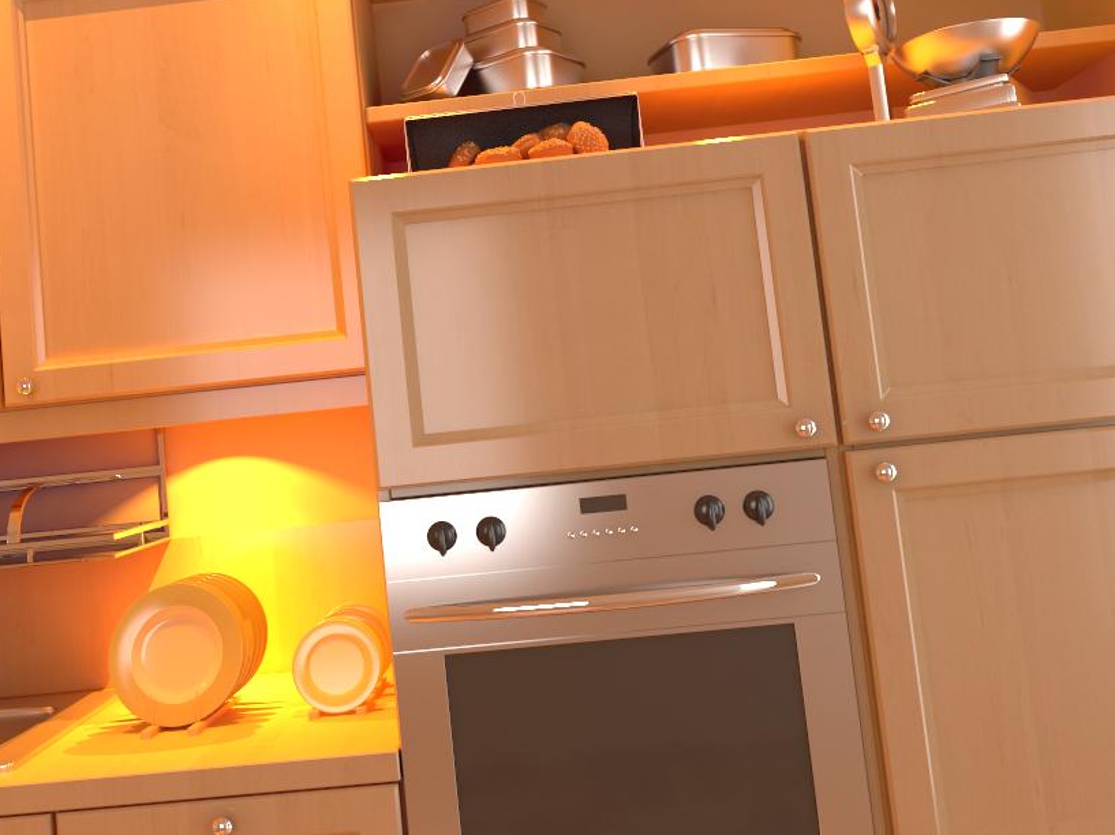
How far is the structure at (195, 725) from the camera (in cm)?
183.7
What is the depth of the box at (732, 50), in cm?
205.7
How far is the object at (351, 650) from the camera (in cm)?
180.8
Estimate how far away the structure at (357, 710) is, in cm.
185.7
